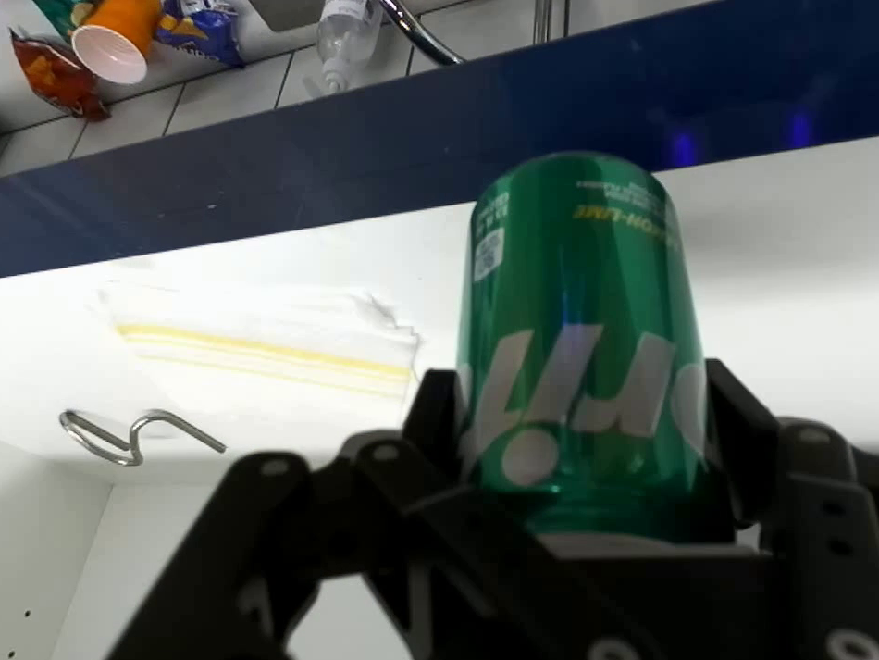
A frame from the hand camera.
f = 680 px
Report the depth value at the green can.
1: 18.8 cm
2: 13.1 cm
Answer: 2
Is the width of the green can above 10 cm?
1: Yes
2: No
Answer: 2
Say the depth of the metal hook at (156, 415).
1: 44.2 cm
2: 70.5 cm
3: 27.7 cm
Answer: 1
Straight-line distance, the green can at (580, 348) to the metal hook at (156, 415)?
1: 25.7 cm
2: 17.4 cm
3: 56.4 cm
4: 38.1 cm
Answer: 4
